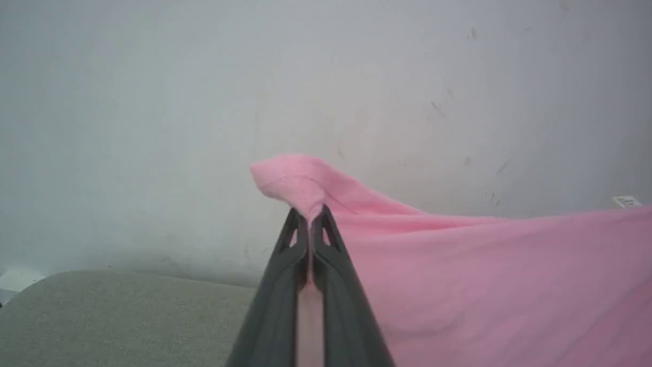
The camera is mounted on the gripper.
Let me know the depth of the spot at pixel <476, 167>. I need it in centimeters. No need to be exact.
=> roughly 41 centimeters
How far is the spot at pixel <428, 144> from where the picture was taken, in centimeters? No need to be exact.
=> roughly 40 centimeters
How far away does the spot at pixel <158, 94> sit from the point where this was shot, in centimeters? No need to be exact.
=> roughly 36 centimeters
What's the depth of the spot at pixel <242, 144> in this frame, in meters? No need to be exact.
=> roughly 0.40 meters
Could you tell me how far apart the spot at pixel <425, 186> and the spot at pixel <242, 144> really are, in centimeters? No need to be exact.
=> roughly 30 centimeters
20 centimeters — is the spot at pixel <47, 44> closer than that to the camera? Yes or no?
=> no
